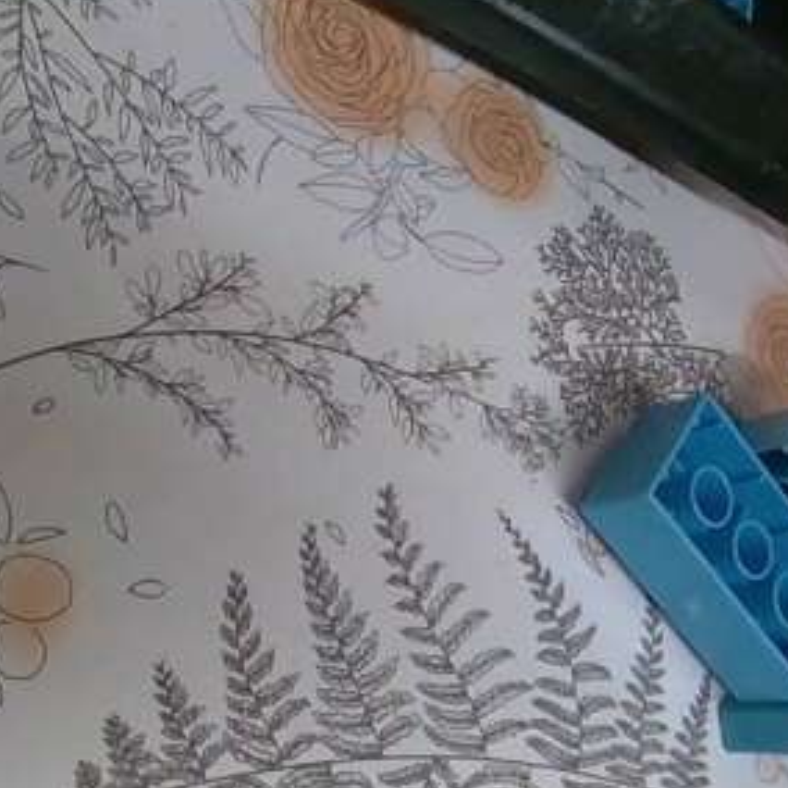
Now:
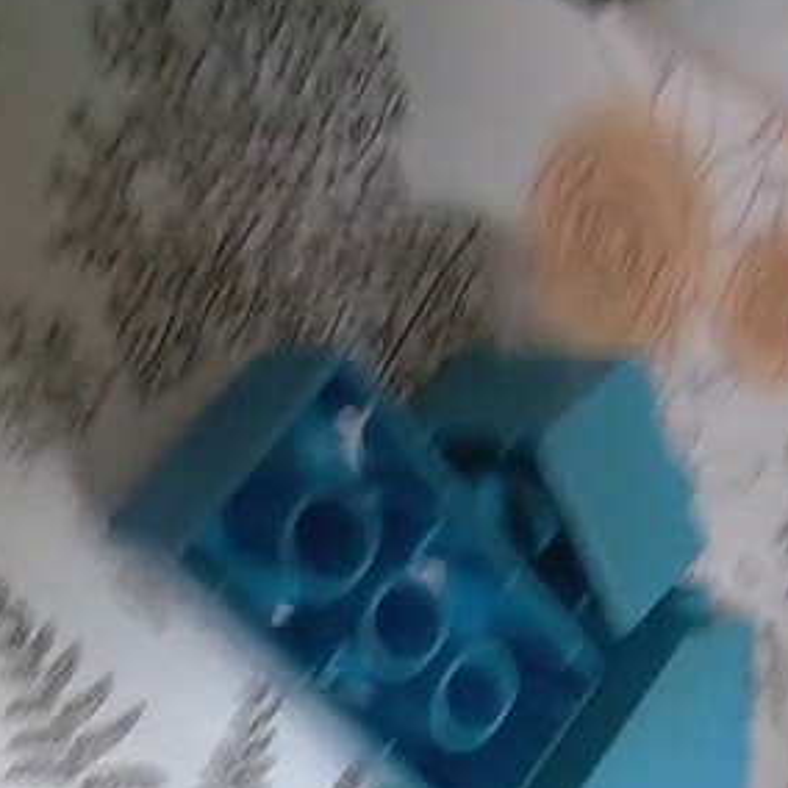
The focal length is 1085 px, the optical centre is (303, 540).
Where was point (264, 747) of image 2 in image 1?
[658, 660]
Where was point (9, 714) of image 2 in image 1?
[536, 619]
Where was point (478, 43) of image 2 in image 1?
[706, 258]
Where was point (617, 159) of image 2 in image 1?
[785, 320]
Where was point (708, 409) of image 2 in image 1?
out of view
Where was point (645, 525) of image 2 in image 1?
out of view
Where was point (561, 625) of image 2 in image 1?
out of view
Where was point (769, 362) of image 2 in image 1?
out of view
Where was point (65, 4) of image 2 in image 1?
[528, 244]
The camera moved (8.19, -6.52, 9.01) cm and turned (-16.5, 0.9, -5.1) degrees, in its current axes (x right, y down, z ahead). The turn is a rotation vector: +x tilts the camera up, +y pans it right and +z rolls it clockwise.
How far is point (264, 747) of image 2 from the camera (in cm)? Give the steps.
Match in image 1: (658, 660)
Lens distortion: small
Without the rotation = (658, 660) rotated by (16.5, -0.9, 5.1) degrees = (643, 376)
Disparity in x = 643 - 264 = 379 px
Pixels from centre = 643 - 303 = 340 px
Depth = (focal length × move right - pixels from centre × move ahead) / disparity = (1085 × 8.19 - 340 × 9.01) / 379 = (8886.15 - 3063.4) / 379 = 5822.75 / 379 = 15.4 cm
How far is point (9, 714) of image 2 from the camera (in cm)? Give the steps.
Match in image 1: (536, 619)
Lens distortion: small
Without the rotation = (536, 619) rotated by (16.5, -0.9, 5.1) degrees = (528, 324)
Disparity in x = 528 - 9 = 519 px
Pixels from centre = 528 - 303 = 225 px
Depth = (focal length × move right - pixels from centre × move ahead) / disparity = (1085 × 8.19 - 225 × 9.01) / 519 = (8886.15 - 2027.25) / 519 = 6858.9 / 519 = 13.2 cm
